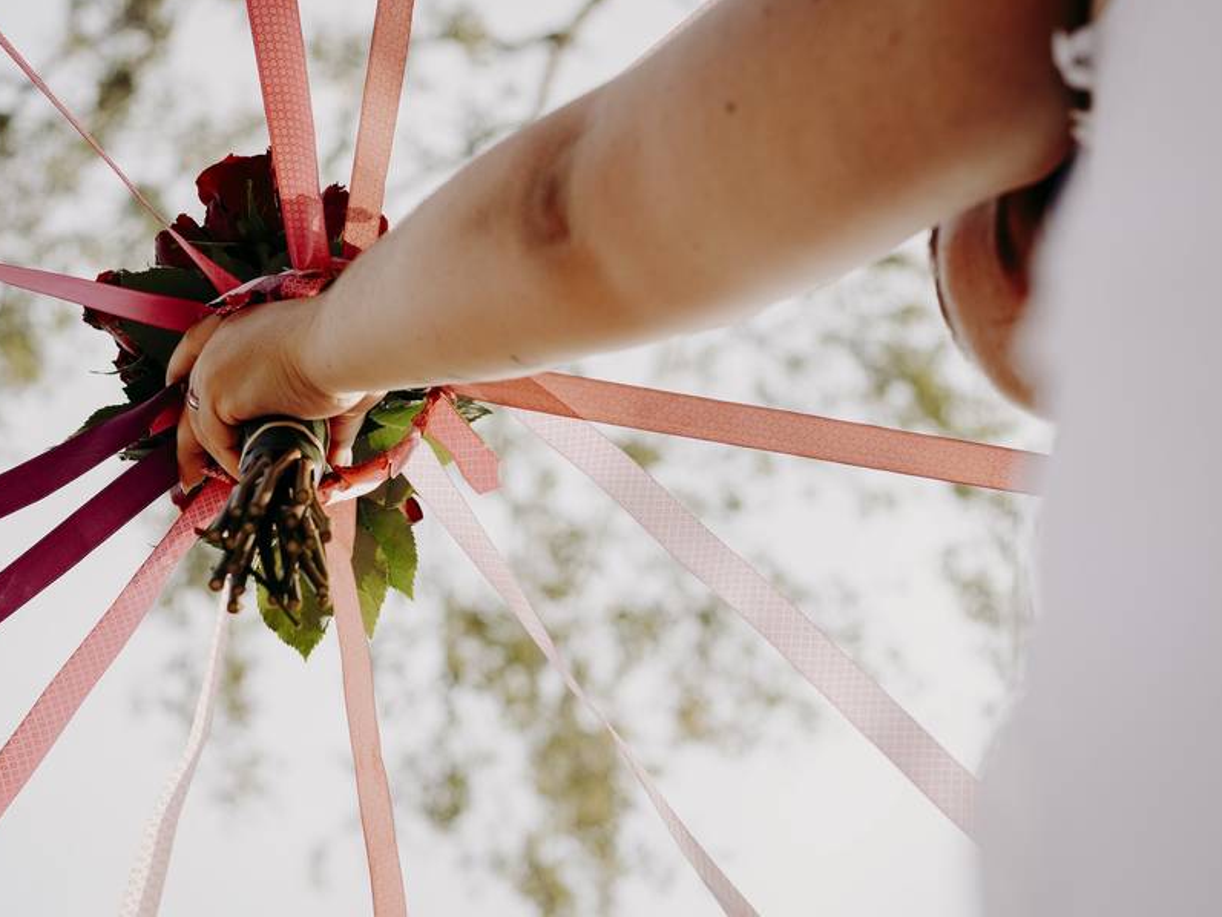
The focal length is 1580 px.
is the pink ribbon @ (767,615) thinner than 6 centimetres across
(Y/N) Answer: Y
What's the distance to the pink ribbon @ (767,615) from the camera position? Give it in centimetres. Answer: 83.6 centimetres
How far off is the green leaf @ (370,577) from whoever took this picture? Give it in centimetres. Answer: 88.8 centimetres
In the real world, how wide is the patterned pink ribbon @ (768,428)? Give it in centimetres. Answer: 2.0 centimetres
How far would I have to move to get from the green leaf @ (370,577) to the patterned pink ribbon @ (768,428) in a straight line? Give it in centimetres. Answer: 23.7 centimetres
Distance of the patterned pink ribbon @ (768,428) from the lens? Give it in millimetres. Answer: 840 millimetres
